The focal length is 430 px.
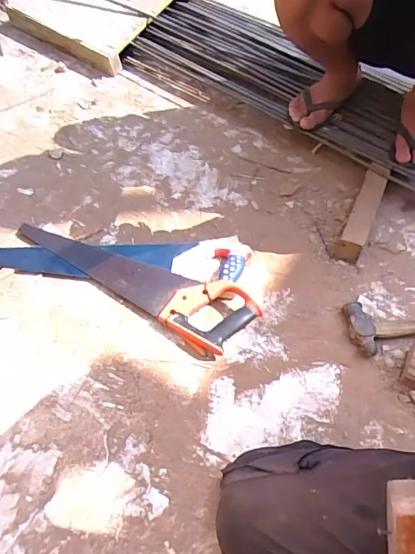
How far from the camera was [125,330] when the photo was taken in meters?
0.746

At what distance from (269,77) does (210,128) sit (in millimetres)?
227

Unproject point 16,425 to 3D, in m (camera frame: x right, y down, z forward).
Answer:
(-0.284, 0.221, 0.639)

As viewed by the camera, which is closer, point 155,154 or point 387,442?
point 387,442

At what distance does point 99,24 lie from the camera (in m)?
1.309

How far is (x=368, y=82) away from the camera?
116.0 centimetres

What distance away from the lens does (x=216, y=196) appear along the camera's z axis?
3.263 feet

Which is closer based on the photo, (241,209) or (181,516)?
(181,516)

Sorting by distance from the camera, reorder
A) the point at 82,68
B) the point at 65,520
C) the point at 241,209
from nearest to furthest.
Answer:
the point at 65,520 < the point at 241,209 < the point at 82,68

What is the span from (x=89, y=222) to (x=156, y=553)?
614 millimetres

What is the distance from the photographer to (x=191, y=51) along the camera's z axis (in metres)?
1.257

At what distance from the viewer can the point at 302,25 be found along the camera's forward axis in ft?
2.945

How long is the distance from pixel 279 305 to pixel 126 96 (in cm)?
78.8

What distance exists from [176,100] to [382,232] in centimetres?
69.7

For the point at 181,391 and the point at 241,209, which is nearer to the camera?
the point at 181,391

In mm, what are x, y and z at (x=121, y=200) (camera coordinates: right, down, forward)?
(-191, -171, 960)

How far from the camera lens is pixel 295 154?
1.111 m

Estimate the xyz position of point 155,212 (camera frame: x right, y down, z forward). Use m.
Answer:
(-0.113, -0.141, 0.945)

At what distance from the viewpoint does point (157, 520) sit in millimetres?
579

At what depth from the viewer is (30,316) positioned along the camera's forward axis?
0.760 meters

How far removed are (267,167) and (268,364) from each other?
1.754 ft

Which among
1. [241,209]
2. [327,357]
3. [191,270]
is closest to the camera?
[327,357]

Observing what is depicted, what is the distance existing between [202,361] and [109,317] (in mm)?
181
